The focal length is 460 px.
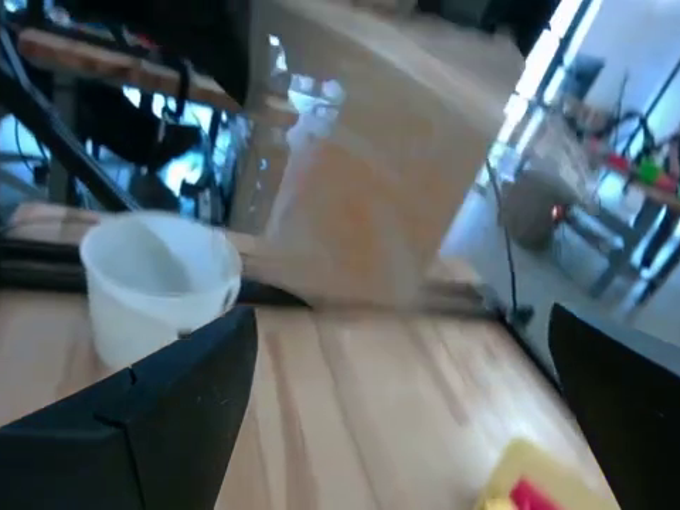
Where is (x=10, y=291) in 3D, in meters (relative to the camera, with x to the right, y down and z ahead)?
(-0.354, 0.039, 0.517)

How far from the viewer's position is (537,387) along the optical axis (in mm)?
667

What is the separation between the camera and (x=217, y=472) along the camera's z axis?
0.284 ft

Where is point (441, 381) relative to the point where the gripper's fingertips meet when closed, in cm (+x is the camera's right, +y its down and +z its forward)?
(11.9, 15.2, 50.3)

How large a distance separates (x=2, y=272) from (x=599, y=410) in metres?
0.596

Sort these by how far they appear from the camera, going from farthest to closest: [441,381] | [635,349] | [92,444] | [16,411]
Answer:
[441,381] > [16,411] > [635,349] > [92,444]

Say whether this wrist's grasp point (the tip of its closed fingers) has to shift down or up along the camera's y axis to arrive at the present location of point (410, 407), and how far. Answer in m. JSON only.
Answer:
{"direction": "down", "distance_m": 0.166}

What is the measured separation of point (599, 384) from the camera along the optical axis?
0.276 feet

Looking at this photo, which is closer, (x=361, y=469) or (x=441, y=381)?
(x=361, y=469)

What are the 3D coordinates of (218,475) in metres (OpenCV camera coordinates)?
(-0.022, 0.041, 0.087)

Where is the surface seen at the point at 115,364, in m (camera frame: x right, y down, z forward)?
(-0.221, 0.109, 0.470)

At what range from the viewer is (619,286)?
3570mm

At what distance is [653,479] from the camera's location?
71 mm

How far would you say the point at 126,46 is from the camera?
1.467 m

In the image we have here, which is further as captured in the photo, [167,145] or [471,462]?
[167,145]

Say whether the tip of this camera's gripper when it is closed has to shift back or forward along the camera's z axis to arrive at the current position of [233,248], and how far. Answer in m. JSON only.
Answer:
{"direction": "forward", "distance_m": 0.392}

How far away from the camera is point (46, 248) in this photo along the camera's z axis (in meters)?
0.562

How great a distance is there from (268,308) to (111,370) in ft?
0.693

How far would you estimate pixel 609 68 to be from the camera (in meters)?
3.777

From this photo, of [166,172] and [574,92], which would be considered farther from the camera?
[574,92]

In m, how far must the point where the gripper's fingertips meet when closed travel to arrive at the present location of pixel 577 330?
0.035

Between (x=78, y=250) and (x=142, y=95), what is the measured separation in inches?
46.84

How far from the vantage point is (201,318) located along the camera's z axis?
1.464 feet

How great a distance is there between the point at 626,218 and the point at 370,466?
386.7cm

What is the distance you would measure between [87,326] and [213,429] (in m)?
0.492

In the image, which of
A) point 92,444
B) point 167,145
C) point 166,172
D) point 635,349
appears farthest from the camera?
point 166,172

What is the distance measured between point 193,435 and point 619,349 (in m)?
0.075
